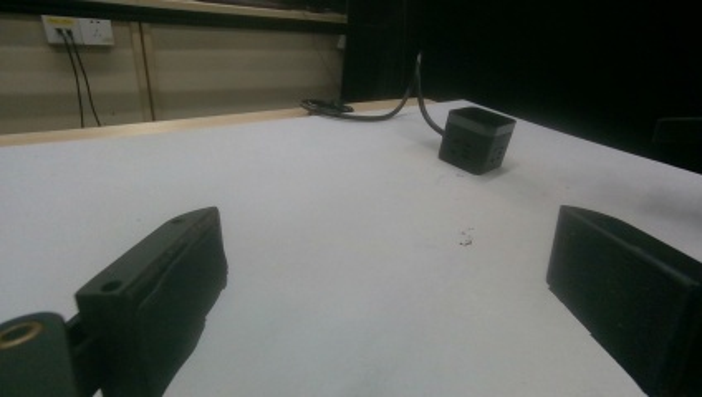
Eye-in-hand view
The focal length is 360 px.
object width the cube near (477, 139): 75mm.
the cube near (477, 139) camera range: 381mm.
